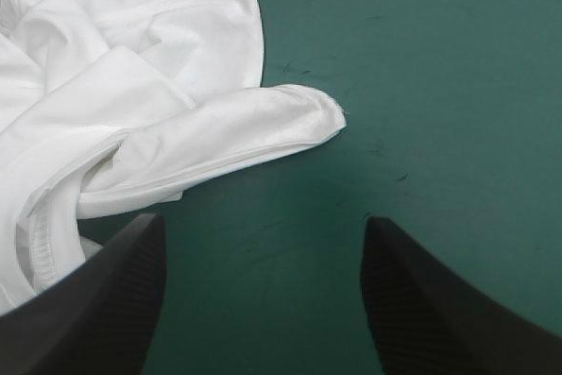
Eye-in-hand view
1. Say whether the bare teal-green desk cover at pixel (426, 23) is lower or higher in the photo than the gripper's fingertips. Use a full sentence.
The bare teal-green desk cover at pixel (426, 23) is higher in the photo.
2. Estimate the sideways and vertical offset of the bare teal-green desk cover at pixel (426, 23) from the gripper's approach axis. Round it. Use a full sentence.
The alignment correction needed for the bare teal-green desk cover at pixel (426, 23) in the gripper frame is 11cm to the right and 3cm up.
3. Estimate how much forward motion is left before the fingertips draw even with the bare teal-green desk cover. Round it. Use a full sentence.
The forward distance from the fingertips along the gripper's axis to the bare teal-green desk cover is 20cm.
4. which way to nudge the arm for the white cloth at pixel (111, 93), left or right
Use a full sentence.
To grasp the white cloth, the jaws have to slide left.
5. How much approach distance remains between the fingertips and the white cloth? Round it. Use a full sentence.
To be level with the white cloth, the gripper must still advance 20cm.
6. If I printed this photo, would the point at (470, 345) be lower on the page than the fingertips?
Yes.
